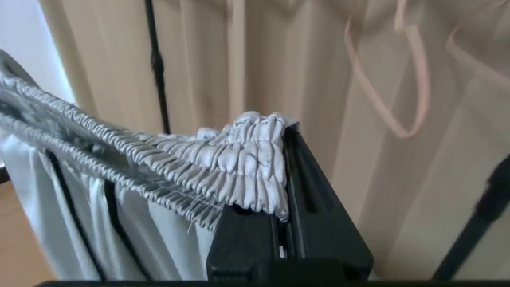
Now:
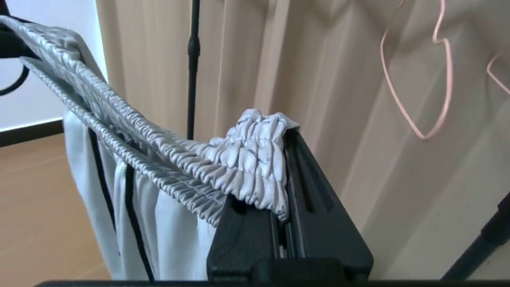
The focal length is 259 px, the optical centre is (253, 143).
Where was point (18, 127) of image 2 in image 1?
out of view
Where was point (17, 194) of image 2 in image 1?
out of view
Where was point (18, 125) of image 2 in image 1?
out of view
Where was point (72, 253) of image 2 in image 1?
out of view
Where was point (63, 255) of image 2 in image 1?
out of view
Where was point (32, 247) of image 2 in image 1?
out of view
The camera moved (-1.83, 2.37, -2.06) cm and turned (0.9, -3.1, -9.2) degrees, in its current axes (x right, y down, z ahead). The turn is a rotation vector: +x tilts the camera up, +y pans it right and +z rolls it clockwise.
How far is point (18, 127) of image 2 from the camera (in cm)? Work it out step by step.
Same point in image 1: out of view, so can't triangulate
Estimated depth ≈ 152.2 cm
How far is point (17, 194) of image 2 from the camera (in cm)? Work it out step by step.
Same point in image 1: out of view, so can't triangulate
Estimated depth ≈ 121.6 cm
